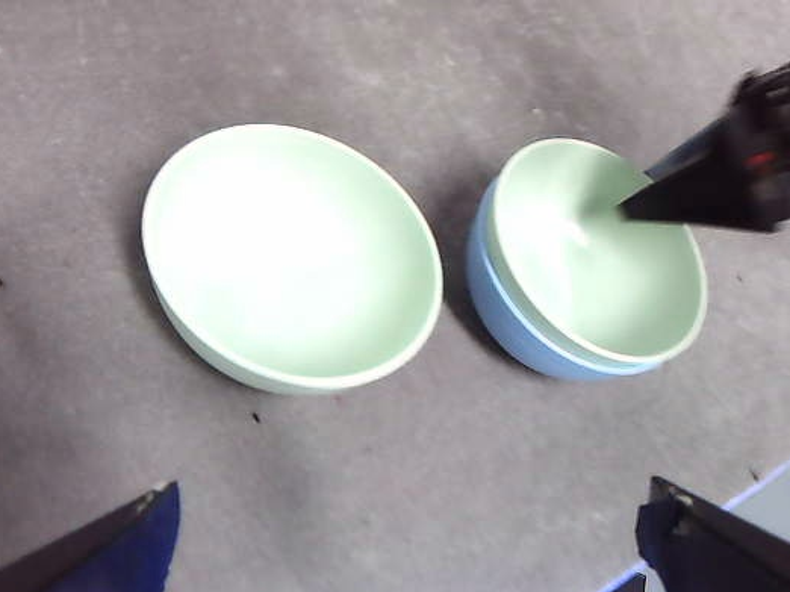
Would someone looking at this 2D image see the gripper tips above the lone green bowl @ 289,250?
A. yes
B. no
B
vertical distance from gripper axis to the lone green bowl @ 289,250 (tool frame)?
0.2 cm up.
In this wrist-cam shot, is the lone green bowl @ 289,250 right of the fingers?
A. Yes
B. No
B
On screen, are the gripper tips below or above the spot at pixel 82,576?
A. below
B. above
B
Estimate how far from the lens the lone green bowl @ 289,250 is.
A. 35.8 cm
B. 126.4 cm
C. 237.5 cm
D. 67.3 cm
A
